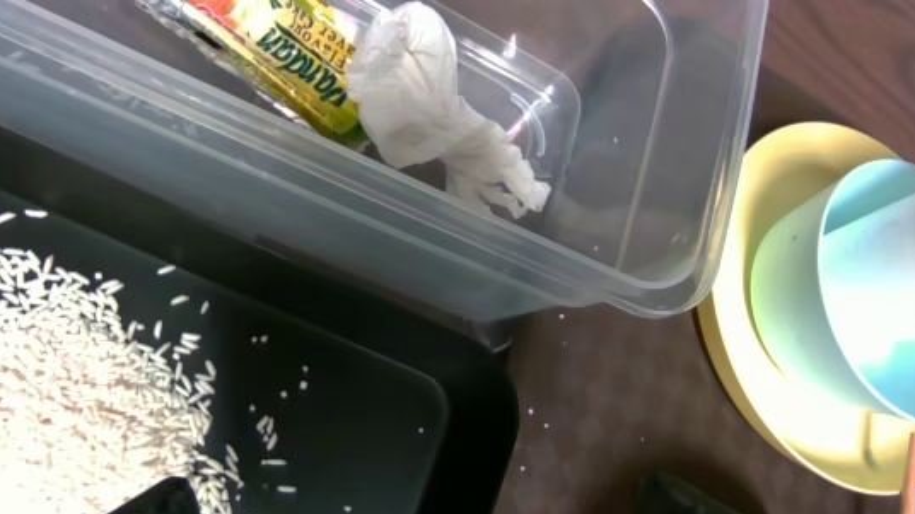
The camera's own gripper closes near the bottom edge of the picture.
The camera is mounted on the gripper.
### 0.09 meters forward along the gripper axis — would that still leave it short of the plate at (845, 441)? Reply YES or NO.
YES

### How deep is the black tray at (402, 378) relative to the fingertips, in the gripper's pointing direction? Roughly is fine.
4 inches

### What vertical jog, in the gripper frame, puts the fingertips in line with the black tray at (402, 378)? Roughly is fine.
2 inches down

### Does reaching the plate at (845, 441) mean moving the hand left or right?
right

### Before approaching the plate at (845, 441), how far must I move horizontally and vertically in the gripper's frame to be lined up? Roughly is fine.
8 inches right and 4 inches down

